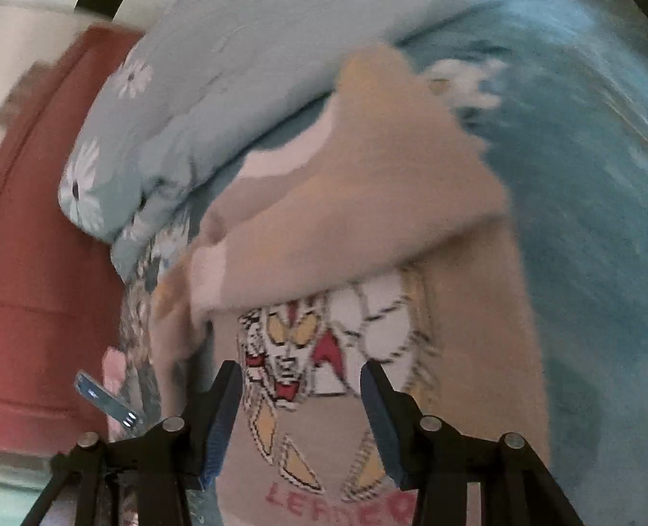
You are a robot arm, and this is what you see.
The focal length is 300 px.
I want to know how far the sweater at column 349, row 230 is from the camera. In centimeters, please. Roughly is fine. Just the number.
20
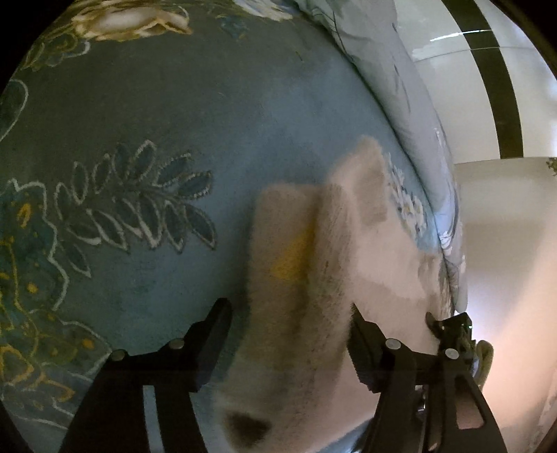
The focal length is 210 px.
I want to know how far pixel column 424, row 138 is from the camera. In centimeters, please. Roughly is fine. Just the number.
36
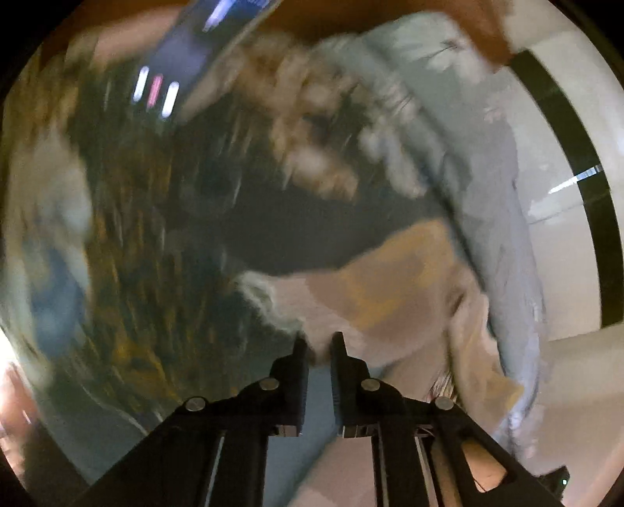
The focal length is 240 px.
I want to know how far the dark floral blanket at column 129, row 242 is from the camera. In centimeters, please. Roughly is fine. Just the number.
13
